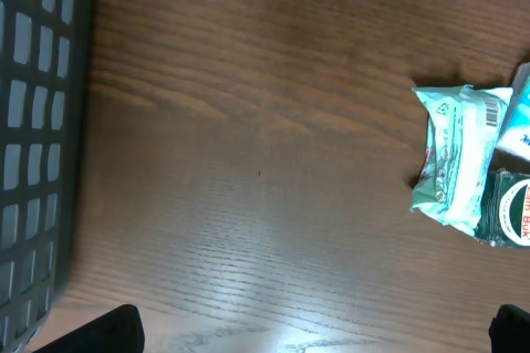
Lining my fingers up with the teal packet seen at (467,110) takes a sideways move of 4.7 inches to the right.
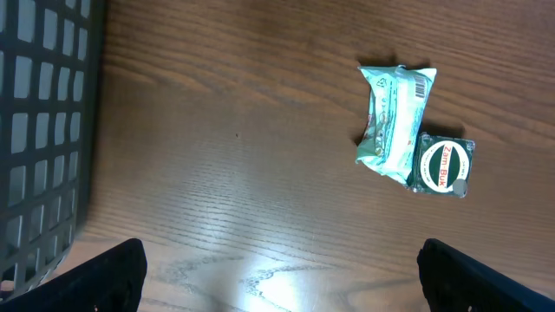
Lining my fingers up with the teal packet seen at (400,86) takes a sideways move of 4.7 inches to the right.
